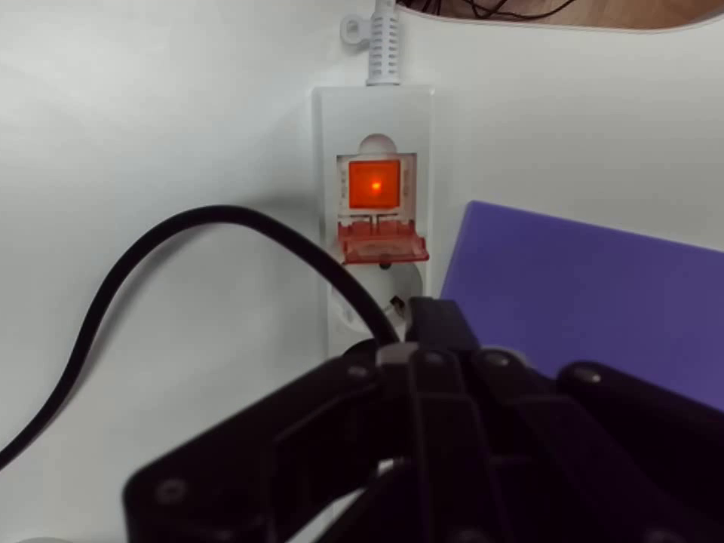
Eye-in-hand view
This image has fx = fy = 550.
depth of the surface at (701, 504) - 10.4 cm
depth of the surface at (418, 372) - 12.3 cm
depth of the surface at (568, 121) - 27.2 cm
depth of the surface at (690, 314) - 31.1 cm
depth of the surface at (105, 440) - 28.5 cm
